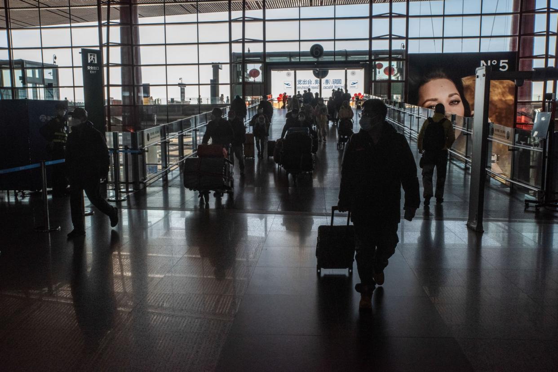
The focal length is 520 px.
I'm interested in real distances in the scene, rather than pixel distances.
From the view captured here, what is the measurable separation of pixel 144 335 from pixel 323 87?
34.4 metres

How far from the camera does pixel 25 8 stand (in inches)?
1101

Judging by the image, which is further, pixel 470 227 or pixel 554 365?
pixel 470 227

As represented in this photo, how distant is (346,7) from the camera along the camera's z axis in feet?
85.9

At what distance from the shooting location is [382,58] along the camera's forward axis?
2547 centimetres

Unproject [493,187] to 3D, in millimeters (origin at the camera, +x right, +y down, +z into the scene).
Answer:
(4457, 28, 10859)

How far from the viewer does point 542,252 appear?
19.6 feet

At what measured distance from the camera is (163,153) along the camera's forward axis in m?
12.0

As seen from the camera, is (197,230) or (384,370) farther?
(197,230)

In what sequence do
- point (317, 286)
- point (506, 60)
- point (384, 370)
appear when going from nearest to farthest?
point (384, 370)
point (317, 286)
point (506, 60)

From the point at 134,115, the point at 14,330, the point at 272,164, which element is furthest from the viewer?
the point at 134,115

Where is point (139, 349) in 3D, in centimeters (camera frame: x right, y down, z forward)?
(-93, 109, 347)

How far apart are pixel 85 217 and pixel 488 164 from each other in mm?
8997

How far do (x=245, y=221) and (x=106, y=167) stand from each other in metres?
2.07

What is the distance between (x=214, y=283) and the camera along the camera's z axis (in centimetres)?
485

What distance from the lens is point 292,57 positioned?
88.7 ft

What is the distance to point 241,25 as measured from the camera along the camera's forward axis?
26.3 meters

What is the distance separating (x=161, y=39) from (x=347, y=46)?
9.63 metres

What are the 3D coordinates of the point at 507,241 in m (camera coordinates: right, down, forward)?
(2.85, 0.69, 6.50)

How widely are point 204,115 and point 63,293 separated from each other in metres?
10.7

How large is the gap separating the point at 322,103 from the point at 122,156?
29.9ft

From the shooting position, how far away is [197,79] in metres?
27.1
